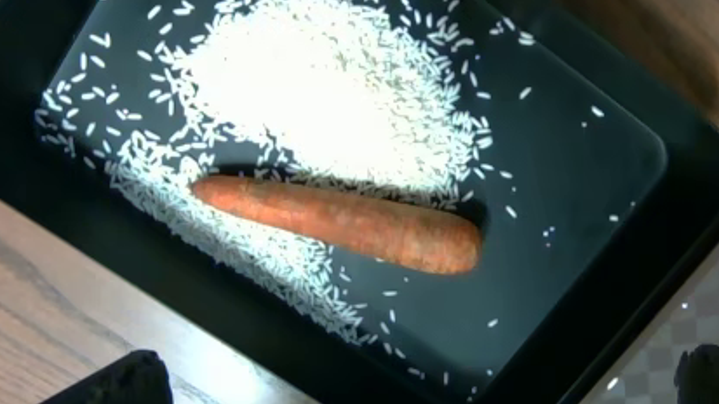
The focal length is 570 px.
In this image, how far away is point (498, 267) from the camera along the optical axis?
262 millimetres

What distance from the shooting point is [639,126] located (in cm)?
24.1

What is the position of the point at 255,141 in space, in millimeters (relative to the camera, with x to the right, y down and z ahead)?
(-46, -27, 259)

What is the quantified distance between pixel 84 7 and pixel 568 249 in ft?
0.786

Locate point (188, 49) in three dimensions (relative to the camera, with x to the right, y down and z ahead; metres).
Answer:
(-0.074, -0.067, 0.253)

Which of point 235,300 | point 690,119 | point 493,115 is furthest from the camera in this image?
point 235,300

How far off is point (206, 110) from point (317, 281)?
0.304 feet

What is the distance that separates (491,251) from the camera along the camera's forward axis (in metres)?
0.261

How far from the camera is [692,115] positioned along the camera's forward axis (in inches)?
8.02

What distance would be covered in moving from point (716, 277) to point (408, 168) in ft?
0.512

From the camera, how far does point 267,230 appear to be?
0.269 metres

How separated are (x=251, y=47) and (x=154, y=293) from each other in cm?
11.1

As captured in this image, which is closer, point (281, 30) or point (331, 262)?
point (281, 30)

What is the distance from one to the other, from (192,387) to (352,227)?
0.125m

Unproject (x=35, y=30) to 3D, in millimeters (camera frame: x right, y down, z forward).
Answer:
(-129, -69, 237)

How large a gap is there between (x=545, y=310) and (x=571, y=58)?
0.389ft

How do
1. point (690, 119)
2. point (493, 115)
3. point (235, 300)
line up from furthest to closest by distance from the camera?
point (235, 300), point (493, 115), point (690, 119)

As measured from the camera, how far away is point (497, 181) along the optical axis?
0.253 m

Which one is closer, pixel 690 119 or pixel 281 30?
pixel 690 119

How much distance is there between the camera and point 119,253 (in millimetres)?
250

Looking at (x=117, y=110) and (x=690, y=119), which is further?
(x=117, y=110)

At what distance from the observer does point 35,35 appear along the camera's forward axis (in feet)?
0.784

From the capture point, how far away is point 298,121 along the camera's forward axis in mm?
255
